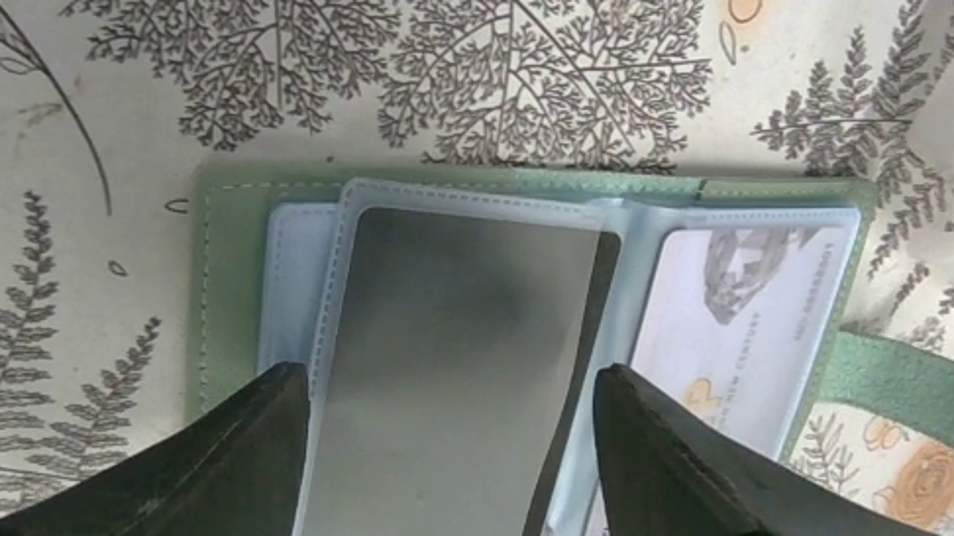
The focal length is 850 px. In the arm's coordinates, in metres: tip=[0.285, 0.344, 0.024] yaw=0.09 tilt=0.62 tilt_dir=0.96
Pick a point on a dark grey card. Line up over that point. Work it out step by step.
Dark grey card: pixel (477, 291)
Where the gripper would land: (423, 355)
Offset right in the picture ≈ 0.011 m
Offset up in the picture ≈ 0.011 m
Picture right, in the arm's axes = (cos(yaw), sin(yaw)) = (cos(0.09), sin(0.09)) = (0.996, 0.090)
Picture up, in the arm's axes = (-sin(yaw), cos(yaw)) = (-0.090, 0.996)
Move = offset right × picture right + offset up × picture up = 0.011 × (0.996, 0.090) + 0.011 × (-0.090, 0.996) = (0.010, 0.012) m
New position = tip + move = (0.285, 0.344) + (0.010, 0.012) = (0.295, 0.356) m
Length of the move = √(0.010² + 0.012²) = 0.016 m
Lined up to begin with (within 0.02 m)? 0.016 < 0.02, so yes
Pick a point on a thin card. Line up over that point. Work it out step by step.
Thin card: pixel (742, 291)
Where the gripper would land: (423, 355)
Offset right in the picture ≈ 0.078 m
Offset up in the picture ≈ -0.003 m
Picture right, in the arm's axes = (cos(yaw), sin(yaw)) = (cos(0.09), sin(0.09)) = (0.996, 0.090)
Picture up, in the arm's axes = (-sin(yaw), cos(yaw)) = (-0.090, 0.996)
Move = offset right × picture right + offset up × picture up = 0.078 × (0.996, 0.090) + (-0.003) × (-0.090, 0.996) = (0.078, 0.004) m
New position = tip + move = (0.285, 0.344) + (0.078, 0.004) = (0.363, 0.348) m
Length of the move = √(0.078² + 0.004²) = 0.078 m
Lined up to begin with (within 0.02 m)? 0.078 ≥ 0.02, so no
